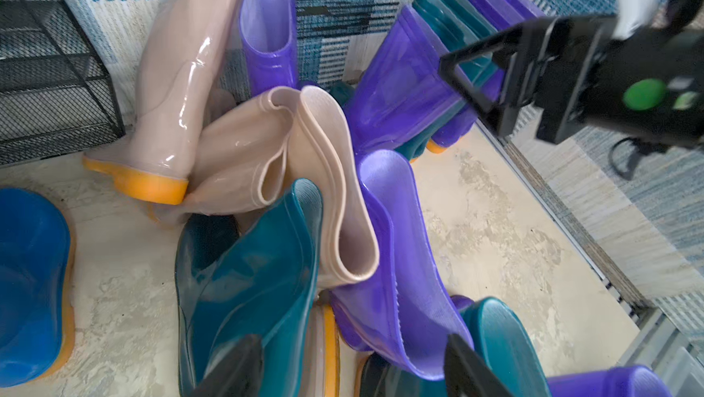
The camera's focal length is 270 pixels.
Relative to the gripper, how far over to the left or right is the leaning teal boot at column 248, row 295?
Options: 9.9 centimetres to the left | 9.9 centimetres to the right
9.9 centimetres to the left

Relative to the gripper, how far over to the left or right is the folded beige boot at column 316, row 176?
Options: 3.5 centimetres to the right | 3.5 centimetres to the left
3.5 centimetres to the left

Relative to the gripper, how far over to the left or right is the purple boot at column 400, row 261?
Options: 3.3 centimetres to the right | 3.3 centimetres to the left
3.3 centimetres to the right

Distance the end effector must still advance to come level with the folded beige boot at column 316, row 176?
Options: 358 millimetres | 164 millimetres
164 millimetres

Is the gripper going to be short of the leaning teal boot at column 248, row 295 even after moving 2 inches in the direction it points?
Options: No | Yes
Yes

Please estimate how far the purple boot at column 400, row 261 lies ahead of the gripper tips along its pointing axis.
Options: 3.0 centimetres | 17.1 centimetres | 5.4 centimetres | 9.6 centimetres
9.6 centimetres

